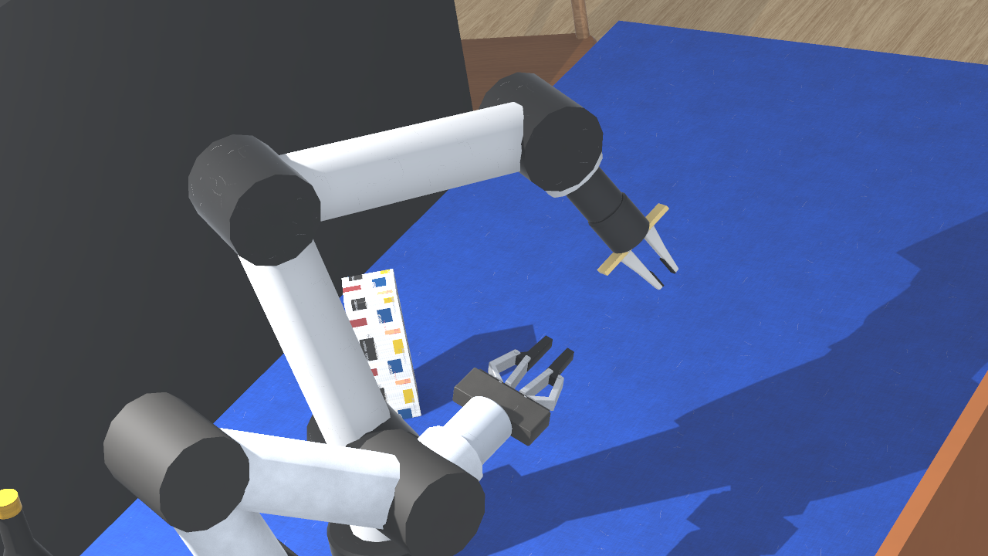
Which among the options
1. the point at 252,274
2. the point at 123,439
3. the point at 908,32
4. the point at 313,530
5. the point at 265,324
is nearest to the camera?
the point at 123,439

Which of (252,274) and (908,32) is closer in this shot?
(252,274)

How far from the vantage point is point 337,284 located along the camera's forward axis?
377.1cm

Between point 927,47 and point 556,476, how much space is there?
276.3 centimetres

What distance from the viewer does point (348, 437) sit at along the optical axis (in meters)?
2.555

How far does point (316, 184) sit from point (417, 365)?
0.644 m

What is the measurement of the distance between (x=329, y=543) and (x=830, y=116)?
3.795ft

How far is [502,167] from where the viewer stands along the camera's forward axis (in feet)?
8.393

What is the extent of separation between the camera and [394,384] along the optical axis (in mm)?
2872

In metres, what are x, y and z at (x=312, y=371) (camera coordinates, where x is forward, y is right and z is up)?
(2.496, -0.201, -0.104)

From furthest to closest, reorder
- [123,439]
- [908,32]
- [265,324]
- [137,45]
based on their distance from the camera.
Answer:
[908,32] > [265,324] > [137,45] > [123,439]

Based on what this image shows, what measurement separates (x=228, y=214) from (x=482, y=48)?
2258mm

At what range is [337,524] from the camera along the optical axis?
2.681 m

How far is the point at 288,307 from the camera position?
8.005 feet

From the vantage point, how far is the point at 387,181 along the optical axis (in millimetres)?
2455

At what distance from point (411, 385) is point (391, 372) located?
0.107 ft

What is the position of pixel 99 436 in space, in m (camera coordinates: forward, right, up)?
(3.290, -0.576, -0.232)

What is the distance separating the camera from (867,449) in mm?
2710

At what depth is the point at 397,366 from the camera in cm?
285.7

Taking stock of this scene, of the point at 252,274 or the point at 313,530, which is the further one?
the point at 313,530

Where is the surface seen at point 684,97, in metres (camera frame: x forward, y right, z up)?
(3.514, 0.297, 0.281)

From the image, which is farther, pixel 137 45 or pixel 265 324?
pixel 265 324

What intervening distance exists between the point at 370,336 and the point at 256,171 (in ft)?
1.726
